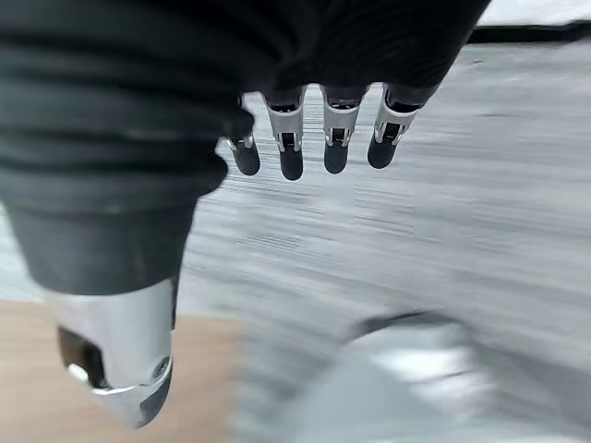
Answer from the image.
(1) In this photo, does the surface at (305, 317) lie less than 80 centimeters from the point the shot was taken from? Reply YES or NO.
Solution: YES
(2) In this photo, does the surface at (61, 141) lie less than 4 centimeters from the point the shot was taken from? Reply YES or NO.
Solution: NO
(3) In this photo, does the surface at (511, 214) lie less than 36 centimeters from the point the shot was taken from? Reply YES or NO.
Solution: NO
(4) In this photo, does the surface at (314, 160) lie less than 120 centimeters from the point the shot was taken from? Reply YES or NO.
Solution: YES
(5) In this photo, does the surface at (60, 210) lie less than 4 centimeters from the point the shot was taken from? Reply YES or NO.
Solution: NO
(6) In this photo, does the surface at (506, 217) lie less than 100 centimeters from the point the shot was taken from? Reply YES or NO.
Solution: YES
